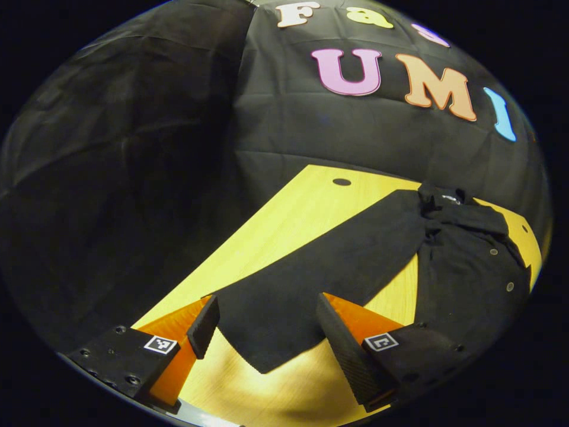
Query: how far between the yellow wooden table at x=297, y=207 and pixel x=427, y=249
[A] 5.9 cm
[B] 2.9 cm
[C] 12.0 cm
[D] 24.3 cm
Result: D
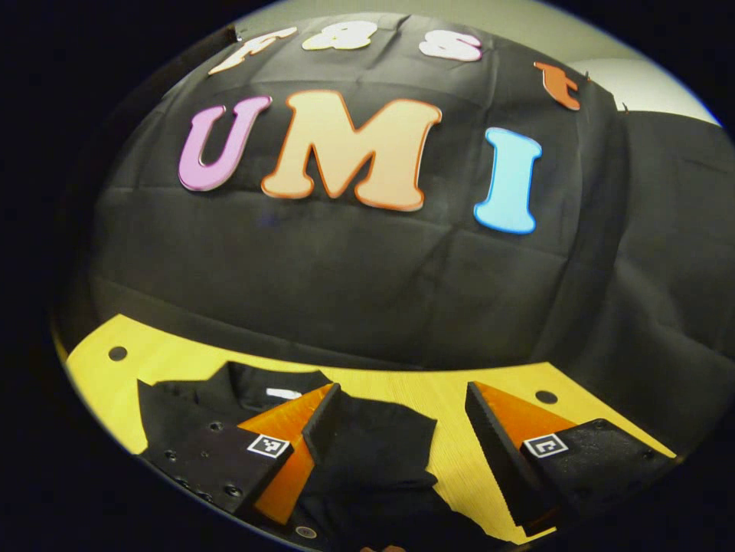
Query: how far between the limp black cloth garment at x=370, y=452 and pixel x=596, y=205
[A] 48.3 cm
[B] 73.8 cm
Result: B
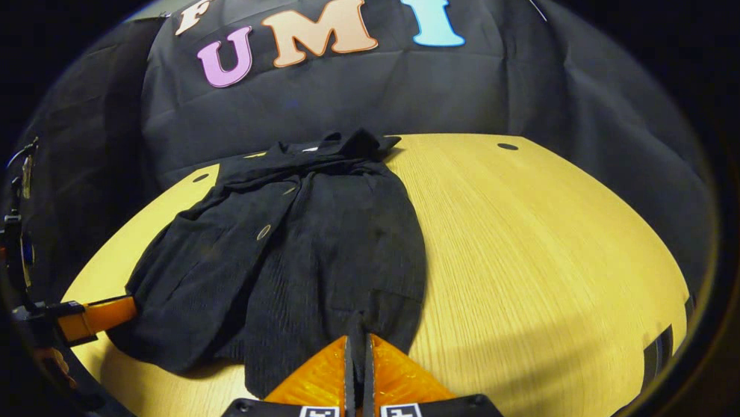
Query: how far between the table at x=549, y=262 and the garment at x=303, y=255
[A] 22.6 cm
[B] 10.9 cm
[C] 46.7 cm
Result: A
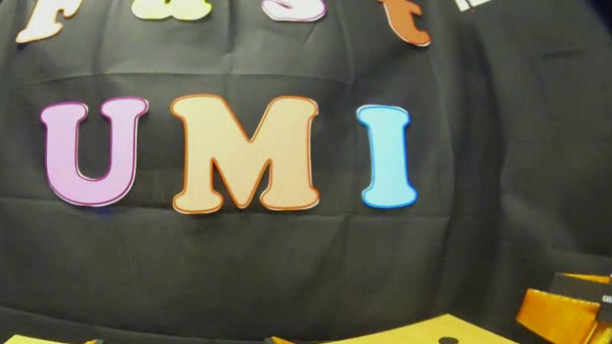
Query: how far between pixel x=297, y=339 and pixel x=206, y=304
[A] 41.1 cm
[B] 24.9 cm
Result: B
